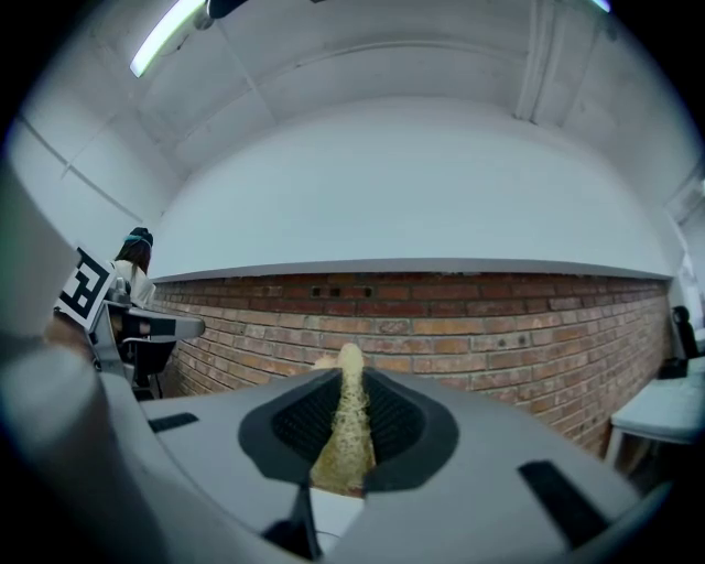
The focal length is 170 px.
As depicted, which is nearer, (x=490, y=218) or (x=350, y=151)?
(x=490, y=218)

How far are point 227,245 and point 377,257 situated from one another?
2.164 ft

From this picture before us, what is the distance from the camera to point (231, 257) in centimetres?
59.1

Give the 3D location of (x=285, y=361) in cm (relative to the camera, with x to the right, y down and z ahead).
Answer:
(-24.5, 27.7, 54.0)

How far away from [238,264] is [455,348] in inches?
32.05

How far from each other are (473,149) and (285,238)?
914 mm

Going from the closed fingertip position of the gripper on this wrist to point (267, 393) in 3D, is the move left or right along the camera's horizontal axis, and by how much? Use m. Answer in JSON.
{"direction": "left", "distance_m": 0.032}

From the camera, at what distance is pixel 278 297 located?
637 mm

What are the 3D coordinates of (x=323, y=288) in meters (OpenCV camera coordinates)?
(-0.115, 0.014, 0.609)

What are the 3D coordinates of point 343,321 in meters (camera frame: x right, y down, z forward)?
(-0.037, 0.124, 0.552)

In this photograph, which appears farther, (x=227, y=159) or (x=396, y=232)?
(x=227, y=159)

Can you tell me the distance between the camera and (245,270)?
0.588 metres

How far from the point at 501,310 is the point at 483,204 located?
0.359m

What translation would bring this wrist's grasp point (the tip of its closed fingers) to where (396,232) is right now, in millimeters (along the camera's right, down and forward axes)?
(129, -203, 359)

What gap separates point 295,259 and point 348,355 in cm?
44.9

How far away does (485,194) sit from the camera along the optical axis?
452 millimetres

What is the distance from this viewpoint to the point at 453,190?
481mm

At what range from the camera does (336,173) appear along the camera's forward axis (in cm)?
62.3

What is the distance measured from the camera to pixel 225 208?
0.752 meters

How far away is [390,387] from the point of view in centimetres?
7.8

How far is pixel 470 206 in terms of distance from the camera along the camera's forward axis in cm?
44.7

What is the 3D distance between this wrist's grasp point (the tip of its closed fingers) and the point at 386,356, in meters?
0.428

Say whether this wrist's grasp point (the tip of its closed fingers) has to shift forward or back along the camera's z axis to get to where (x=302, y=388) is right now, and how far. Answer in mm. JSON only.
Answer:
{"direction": "back", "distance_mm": 34}

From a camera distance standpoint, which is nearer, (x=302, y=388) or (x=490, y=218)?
(x=302, y=388)

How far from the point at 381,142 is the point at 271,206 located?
0.601m

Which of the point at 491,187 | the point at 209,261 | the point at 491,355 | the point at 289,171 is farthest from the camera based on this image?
the point at 289,171

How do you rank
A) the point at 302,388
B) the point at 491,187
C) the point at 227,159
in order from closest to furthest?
the point at 302,388
the point at 491,187
the point at 227,159
